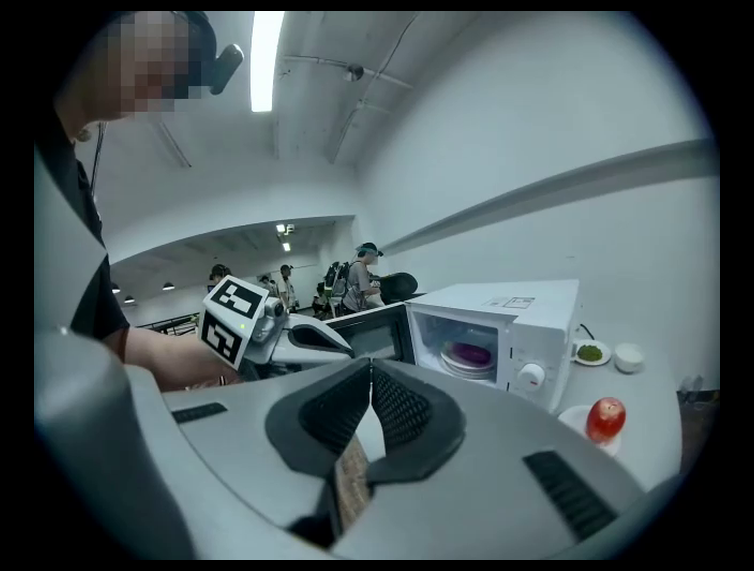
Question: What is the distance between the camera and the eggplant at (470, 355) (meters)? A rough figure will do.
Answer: 0.4 meters, roughly.

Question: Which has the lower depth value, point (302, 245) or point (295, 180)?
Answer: Point (295, 180).

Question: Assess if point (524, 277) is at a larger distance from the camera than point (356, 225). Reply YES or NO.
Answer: NO

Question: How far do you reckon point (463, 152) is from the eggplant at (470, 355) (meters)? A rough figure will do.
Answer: They're about 1.5 meters apart.

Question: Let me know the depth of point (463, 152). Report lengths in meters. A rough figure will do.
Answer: 1.0 meters, roughly.

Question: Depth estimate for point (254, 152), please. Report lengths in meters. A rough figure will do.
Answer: Roughly 1.9 meters from the viewpoint.

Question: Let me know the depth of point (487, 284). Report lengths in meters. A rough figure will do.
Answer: Roughly 0.5 meters.

